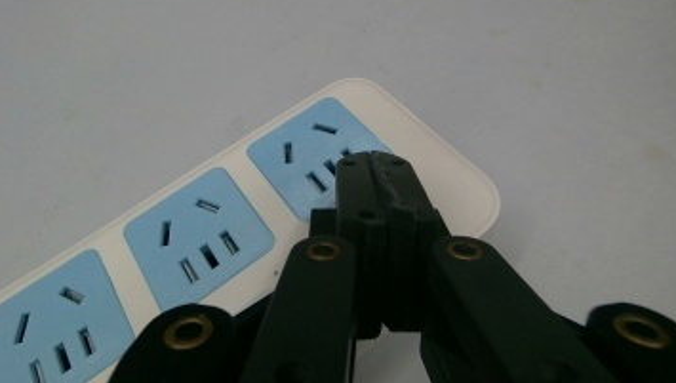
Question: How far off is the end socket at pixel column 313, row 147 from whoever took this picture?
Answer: approx. 127 mm

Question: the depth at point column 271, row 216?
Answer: approx. 117 mm

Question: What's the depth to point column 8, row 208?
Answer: approx. 163 mm

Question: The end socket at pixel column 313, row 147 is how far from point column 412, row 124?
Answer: approx. 31 mm

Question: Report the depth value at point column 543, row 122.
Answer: approx. 154 mm

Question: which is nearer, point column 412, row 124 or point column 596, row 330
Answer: point column 596, row 330

